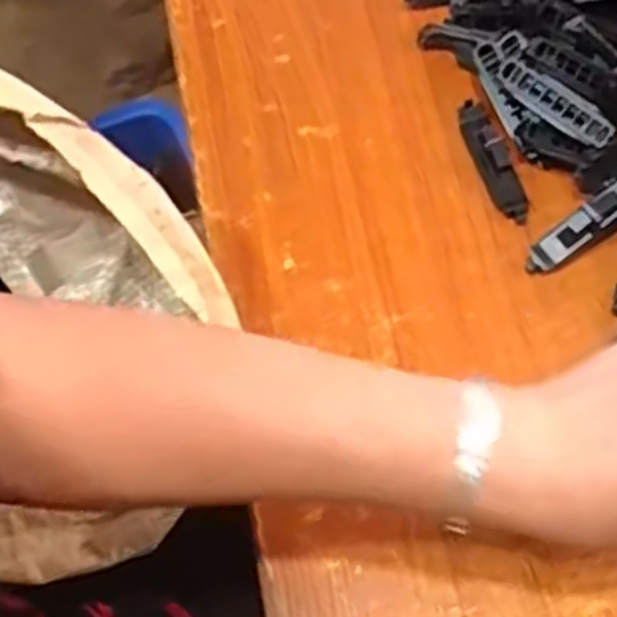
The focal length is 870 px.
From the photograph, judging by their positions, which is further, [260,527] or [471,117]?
[471,117]

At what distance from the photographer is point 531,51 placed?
0.496 m

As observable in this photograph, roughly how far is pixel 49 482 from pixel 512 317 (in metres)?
0.257

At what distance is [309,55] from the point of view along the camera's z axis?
566 millimetres

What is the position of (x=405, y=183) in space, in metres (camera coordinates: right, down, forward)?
(0.057, -0.070, 0.512)

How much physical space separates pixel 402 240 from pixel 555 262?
0.086 m

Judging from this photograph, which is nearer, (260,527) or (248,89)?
(260,527)

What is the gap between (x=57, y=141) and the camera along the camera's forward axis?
394 millimetres

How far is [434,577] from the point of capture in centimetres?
40.3

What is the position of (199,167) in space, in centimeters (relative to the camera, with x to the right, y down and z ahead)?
(-6.0, -7.8, 52.7)

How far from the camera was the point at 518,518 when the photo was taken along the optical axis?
313 mm

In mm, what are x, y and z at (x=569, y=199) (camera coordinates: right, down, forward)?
(153, -62, 503)

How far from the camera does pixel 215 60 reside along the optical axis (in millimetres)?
565

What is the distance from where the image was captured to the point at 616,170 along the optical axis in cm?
48.2

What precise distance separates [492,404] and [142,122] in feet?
2.184

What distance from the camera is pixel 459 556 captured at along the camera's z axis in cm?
40.6

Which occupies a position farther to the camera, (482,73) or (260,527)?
(482,73)

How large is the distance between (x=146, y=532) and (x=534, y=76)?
0.327 meters

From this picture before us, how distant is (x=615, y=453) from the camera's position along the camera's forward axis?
307 millimetres

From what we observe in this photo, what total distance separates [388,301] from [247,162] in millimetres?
120

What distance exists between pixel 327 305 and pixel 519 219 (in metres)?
0.121
